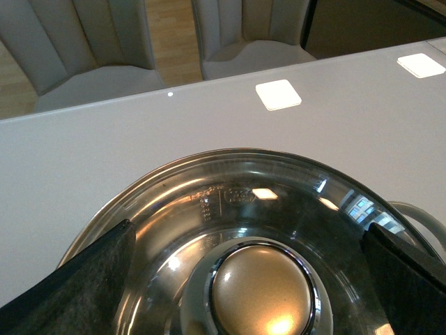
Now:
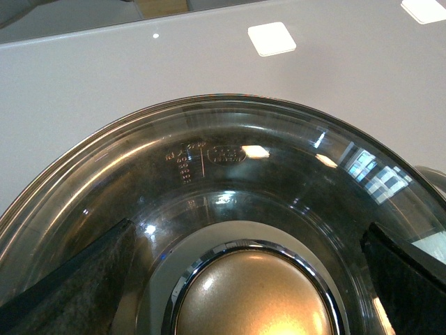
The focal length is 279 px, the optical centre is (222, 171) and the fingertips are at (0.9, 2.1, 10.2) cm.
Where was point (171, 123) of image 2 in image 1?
[196, 171]
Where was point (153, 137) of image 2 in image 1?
[183, 181]
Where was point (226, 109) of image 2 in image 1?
[241, 159]
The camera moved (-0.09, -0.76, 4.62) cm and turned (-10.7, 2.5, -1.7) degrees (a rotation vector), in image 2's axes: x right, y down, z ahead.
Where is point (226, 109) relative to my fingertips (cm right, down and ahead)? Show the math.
Match in image 1: (241, 159)
Lens distortion: small
With the camera's turn undone = (241, 159) rotated by (10.7, -2.5, 1.7) degrees = (230, 106)
Parallax in x = 230 − 226 = 4 px, too small to triangulate
Depth ≈ 18.0 cm
Right of the camera = (x − centre x) × depth ÷ focal length = (226 − 222) × 18.0 ÷ 279 = 0.3 cm
Down from the camera = (y − centre y) × depth ÷ focal length = (109 − 171) × 18.0 ÷ 279 = -4.0 cm
From the fingertips = (right, down, depth) − fingertips = (0.3, -4.0, 18.0) − (0.9, 2.1, 10.2) = (-0.6, -6.1, 7.8) cm
Is that point where the fingertips would close? no
